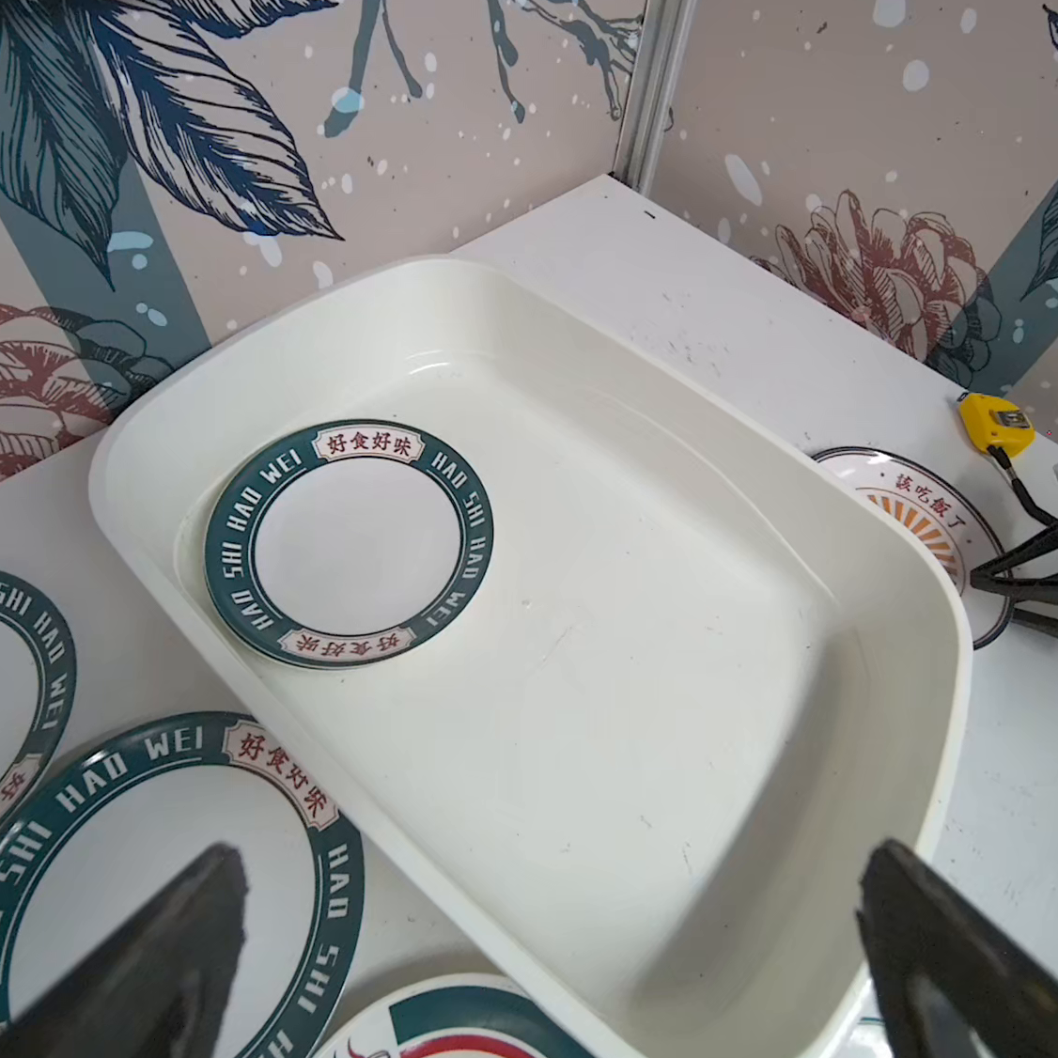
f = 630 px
Planning a pinch grasp on the green-rimmed plate seen at (351, 523): how wide is it?
Options: 7.1 inches | 10.9 inches
7.1 inches
Find the distance between the lettered plate seen at (189, 782) and the camera.
Options: 13.2 inches | 35.7 inches | 21.7 inches | 58.7 inches
13.2 inches
How far into the scene is the green-rimmed plate seen at (351, 523), counting from the camera?
Options: 10.9 inches | 16.9 inches
16.9 inches
